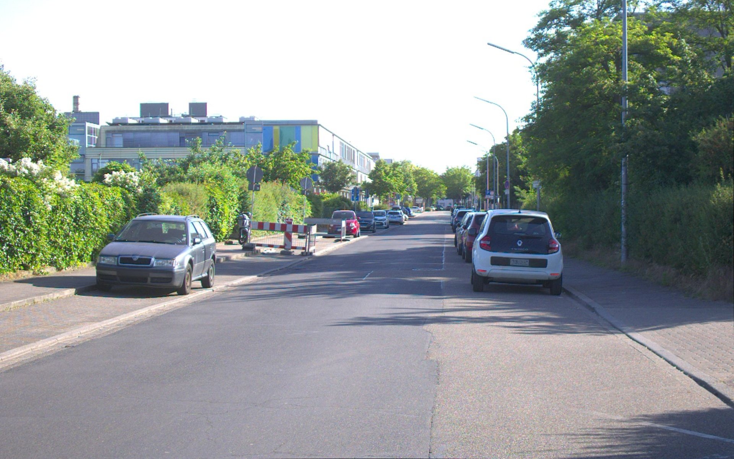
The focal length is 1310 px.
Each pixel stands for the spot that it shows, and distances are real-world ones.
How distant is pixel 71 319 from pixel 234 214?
31.4 metres

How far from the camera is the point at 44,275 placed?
2599cm

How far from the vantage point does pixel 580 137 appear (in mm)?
41715

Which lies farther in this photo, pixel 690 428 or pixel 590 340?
pixel 590 340

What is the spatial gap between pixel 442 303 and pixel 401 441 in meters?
13.0

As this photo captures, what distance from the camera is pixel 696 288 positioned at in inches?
913

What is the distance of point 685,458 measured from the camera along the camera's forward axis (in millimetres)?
8062

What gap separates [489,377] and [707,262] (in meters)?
11.0

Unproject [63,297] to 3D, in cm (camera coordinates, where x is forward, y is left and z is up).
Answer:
(2221, 510, -121)

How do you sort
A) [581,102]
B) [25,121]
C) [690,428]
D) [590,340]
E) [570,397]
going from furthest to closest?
[581,102] > [25,121] > [590,340] > [570,397] > [690,428]

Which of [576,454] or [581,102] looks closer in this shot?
[576,454]

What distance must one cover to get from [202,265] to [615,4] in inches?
796

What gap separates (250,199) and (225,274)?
25380 mm

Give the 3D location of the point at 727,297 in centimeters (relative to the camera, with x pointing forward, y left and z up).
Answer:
(2050, -568, -113)

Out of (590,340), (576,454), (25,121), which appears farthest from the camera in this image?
(25,121)

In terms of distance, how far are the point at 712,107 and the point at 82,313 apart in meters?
16.7

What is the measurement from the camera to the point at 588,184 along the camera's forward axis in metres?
44.0

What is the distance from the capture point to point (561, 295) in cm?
2410

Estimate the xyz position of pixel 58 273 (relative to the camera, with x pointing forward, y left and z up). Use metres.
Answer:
(26.80, 6.27, -0.98)

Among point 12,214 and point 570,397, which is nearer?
point 570,397

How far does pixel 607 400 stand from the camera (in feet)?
34.7

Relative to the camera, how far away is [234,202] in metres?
49.3

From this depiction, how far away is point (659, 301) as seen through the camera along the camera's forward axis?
73.5ft
